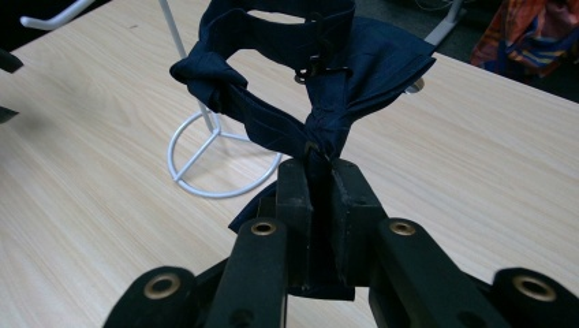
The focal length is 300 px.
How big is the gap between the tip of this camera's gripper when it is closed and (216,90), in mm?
52

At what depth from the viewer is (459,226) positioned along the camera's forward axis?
11.50 inches

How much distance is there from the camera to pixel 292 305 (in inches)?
10.17

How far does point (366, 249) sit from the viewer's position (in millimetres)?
78

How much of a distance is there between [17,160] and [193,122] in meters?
0.215

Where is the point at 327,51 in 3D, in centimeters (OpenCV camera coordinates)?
(1.5, -4.5, 11.6)

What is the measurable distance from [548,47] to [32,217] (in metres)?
1.013

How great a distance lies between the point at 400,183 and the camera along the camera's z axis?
0.320 m

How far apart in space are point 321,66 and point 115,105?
1.239ft

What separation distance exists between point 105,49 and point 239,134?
0.984 feet

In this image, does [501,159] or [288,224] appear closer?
[288,224]

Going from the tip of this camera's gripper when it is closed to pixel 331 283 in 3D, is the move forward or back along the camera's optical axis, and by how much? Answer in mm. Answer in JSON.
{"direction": "back", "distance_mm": 23}

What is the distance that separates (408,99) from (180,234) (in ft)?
1.057

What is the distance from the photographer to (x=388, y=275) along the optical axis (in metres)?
0.065

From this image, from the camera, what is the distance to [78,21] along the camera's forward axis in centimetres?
52.2

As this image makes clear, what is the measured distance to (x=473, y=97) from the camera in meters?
0.385

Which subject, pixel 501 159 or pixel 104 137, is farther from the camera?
pixel 104 137

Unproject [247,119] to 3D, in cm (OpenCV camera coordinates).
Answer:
(-1.6, -1.8, 11.8)

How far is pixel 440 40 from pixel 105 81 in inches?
55.92

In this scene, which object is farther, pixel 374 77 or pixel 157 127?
pixel 157 127

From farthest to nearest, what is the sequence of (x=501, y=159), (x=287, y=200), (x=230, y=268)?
1. (x=501, y=159)
2. (x=287, y=200)
3. (x=230, y=268)

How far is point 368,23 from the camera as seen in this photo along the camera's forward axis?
0.400 feet

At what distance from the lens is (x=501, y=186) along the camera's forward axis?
0.314 m

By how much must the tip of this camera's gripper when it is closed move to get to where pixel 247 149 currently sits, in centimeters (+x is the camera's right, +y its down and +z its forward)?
(-5.7, -2.6, 24.0)

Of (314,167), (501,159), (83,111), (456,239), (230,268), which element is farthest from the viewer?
(83,111)

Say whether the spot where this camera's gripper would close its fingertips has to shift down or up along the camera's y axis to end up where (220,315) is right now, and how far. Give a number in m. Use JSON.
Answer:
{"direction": "down", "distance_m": 0.017}

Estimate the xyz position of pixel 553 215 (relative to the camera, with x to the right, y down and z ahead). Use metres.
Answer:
(0.267, 0.051, 0.295)
